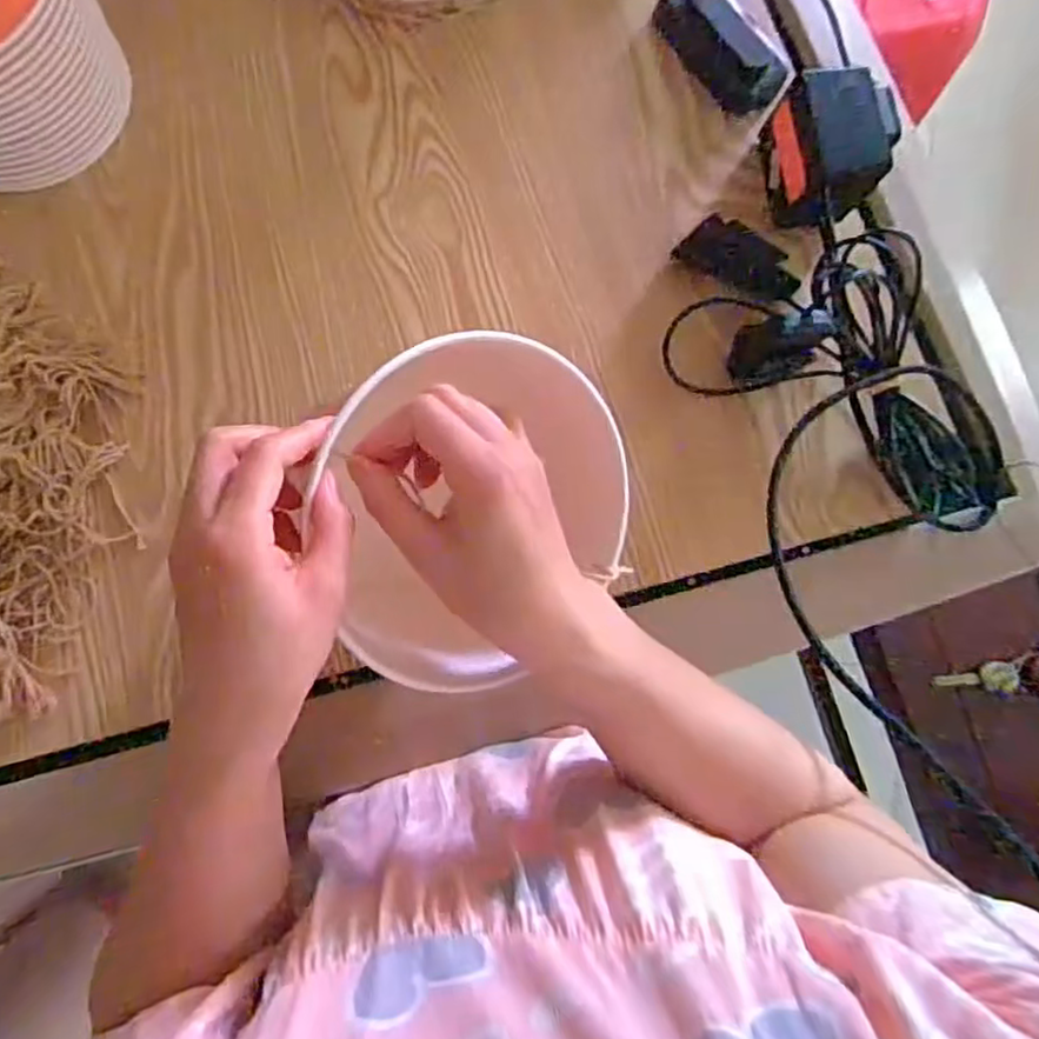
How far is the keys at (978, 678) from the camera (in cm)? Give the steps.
Edges: (932, 679), (1022, 679)
Physical size: about 9.3 cm
Size in pixels = 1022 - 932 = 90 px
Focal length: about 770 px
Depth = focal length * physical size / size in pixels = 770 * 9.3 / 90 = 79.6 cm
